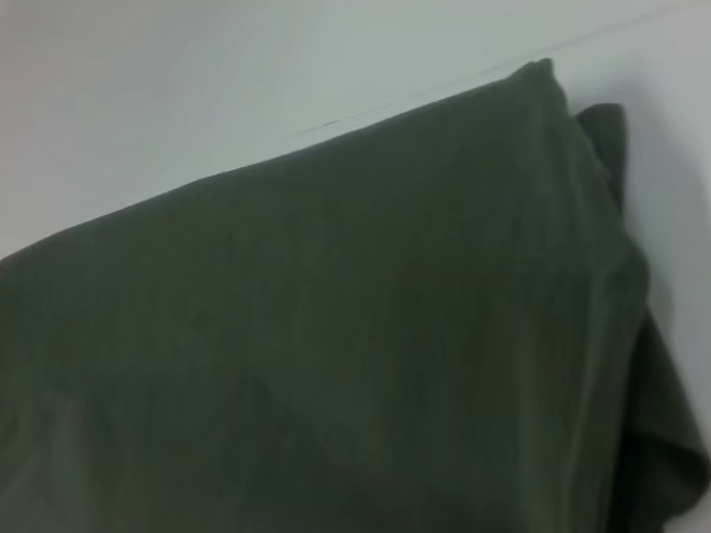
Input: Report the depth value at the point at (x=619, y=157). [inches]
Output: 12.0
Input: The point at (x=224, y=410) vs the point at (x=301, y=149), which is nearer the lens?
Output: point at (x=224, y=410)
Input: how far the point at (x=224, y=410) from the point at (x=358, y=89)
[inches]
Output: 7.1
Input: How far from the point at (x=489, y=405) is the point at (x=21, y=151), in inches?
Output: 17.5
